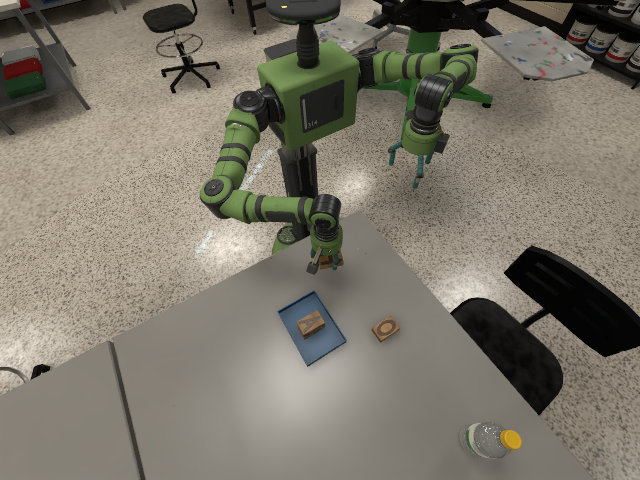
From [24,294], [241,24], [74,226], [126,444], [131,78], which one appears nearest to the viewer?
[126,444]

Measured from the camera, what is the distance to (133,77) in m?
3.390

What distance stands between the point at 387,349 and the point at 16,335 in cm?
225.9

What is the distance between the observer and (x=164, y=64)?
3514 mm

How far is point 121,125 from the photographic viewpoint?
9.664ft

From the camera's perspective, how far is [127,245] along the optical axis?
7.242ft

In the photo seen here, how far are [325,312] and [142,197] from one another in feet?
6.966

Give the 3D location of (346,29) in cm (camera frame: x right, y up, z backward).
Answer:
(15.6, 124.0, -185.0)

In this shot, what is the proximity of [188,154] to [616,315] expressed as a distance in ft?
9.330

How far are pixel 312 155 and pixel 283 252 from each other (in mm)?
532

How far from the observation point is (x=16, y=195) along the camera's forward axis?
2.505 m

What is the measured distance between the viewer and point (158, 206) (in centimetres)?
239.2

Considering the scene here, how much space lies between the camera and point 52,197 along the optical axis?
8.137 ft

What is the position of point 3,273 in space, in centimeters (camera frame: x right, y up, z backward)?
(-213.5, -22.6, -211.9)

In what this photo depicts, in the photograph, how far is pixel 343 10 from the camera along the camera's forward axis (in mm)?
4090

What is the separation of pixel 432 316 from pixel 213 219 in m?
1.809

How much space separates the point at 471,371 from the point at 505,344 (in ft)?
1.746

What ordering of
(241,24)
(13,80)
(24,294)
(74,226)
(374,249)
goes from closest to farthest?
(374,249), (24,294), (74,226), (13,80), (241,24)

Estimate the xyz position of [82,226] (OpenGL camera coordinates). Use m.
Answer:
(-1.749, 0.099, -2.313)

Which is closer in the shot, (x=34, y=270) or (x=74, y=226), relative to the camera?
(x=34, y=270)

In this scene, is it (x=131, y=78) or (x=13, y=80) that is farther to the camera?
(x=131, y=78)

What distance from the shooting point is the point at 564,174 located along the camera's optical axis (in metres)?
2.424

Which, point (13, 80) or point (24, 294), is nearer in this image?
point (24, 294)
